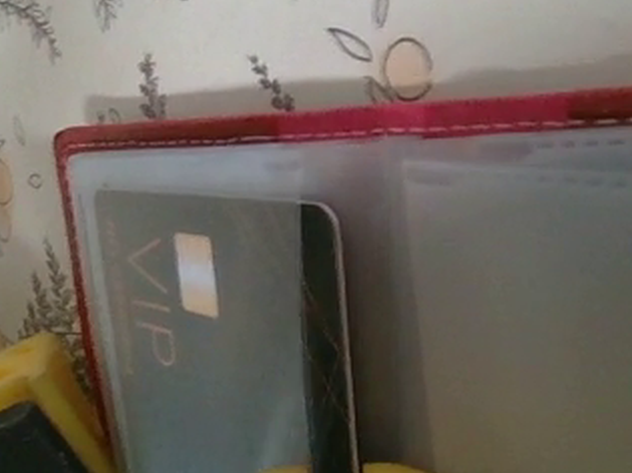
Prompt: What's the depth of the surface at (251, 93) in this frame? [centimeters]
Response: approx. 11.1 centimeters

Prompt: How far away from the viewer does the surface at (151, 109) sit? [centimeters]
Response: approx. 13.1 centimeters

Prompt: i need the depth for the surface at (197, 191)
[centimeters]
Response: approx. 11.7 centimeters

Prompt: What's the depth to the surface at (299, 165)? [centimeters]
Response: approx. 10.2 centimeters

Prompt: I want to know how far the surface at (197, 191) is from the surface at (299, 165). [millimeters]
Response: approx. 21 millimeters

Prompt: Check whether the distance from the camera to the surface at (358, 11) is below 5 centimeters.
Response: no

